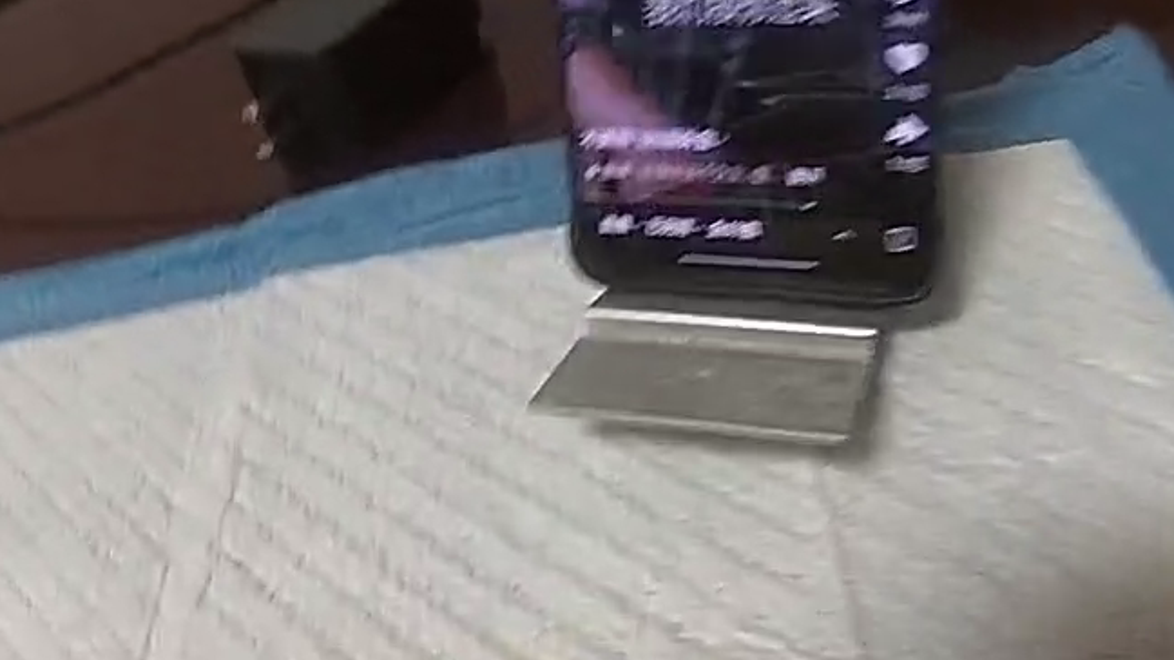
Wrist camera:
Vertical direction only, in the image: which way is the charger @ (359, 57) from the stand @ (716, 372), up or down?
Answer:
up
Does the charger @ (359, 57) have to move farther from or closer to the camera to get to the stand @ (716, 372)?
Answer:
closer
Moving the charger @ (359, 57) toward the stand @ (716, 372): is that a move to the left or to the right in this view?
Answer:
right
